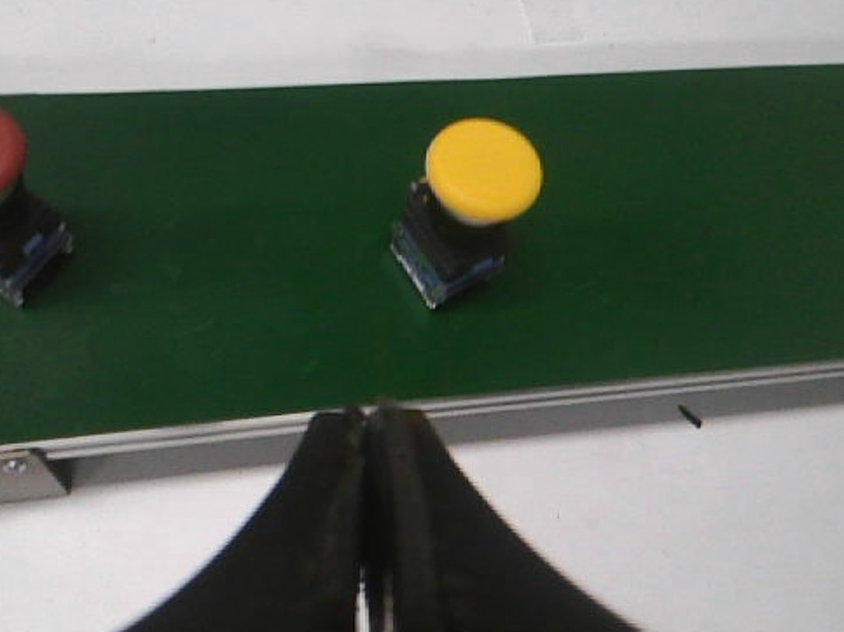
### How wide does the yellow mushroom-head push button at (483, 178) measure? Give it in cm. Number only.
3.7

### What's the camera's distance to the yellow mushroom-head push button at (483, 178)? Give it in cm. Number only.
26.4

